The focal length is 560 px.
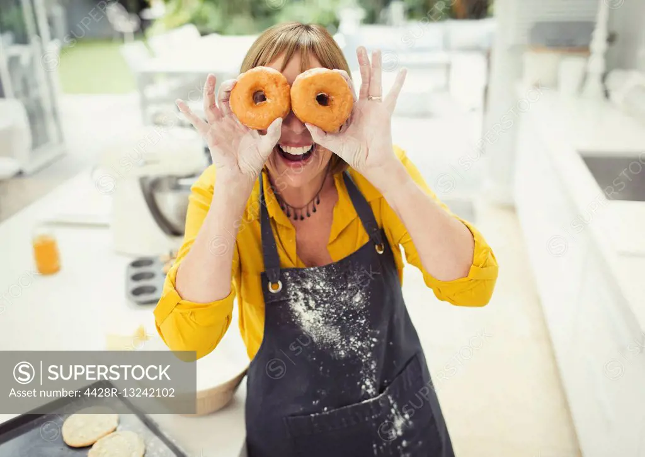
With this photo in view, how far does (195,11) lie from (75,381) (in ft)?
29.7

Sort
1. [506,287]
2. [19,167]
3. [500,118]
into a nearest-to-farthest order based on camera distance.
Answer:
[506,287] → [500,118] → [19,167]

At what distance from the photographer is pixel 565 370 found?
2154mm

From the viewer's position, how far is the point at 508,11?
3.63 meters

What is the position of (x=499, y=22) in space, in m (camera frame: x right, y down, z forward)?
(1.17, -1.36, 3.73)

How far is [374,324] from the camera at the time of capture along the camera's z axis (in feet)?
3.80

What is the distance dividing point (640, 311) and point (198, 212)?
0.93 metres

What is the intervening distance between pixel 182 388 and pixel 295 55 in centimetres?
68

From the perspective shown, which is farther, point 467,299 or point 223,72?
point 223,72

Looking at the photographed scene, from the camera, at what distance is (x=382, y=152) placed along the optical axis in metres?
1.03

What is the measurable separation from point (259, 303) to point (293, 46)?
0.51m

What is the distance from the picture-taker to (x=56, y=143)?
561 cm

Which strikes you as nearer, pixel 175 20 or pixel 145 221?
pixel 145 221

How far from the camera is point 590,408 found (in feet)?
5.84

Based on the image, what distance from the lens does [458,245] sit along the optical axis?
1.09 meters

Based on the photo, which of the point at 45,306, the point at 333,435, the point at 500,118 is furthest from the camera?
the point at 500,118

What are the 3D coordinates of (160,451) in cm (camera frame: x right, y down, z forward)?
(-29, 40, 102)

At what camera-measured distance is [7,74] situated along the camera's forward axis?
488 centimetres

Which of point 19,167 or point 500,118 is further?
point 19,167

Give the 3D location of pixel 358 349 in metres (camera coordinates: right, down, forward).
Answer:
(0.07, 0.25, 1.15)

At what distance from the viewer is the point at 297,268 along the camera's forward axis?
3.72 feet

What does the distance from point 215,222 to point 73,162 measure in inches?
196

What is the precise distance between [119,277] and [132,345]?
0.42m
